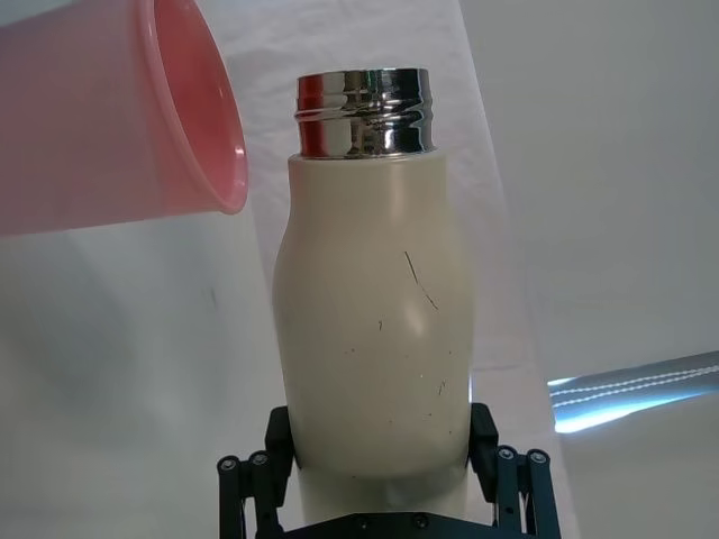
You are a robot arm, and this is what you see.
The additional distance from the camera to the spot at pixel (217, 225), beyond the spot at pixel (115, 166), is 27.3 centimetres.
By my estimate, the spot at pixel (664, 131) is 70.6 centimetres from the camera.
The spot at pixel (572, 174) lies at roughly 72.1 centimetres from the camera.
The distance from the spot at pixel (217, 225) to the spot at pixel (101, 240) is 17.7 centimetres.
The spot at pixel (101, 240) and the spot at pixel (61, 302) differ in depth, and the closer of them is the spot at pixel (61, 302).
By my estimate, the spot at pixel (360, 164) is 11.6 centimetres from the camera.
